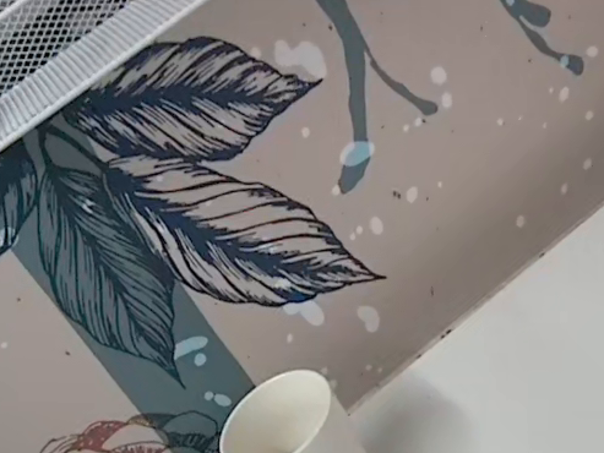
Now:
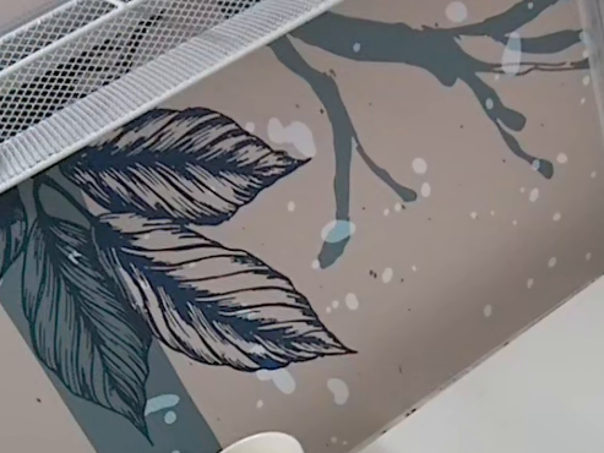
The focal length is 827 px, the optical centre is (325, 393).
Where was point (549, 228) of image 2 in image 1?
[581, 128]
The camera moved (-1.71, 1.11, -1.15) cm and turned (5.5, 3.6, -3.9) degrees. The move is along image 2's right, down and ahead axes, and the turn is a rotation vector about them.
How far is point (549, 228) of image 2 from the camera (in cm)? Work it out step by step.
Match in image 1: (581, 128)
Lens distortion: small, but non-square pixels can throw off triangulation
Depth by eye ≈ 77.1 cm
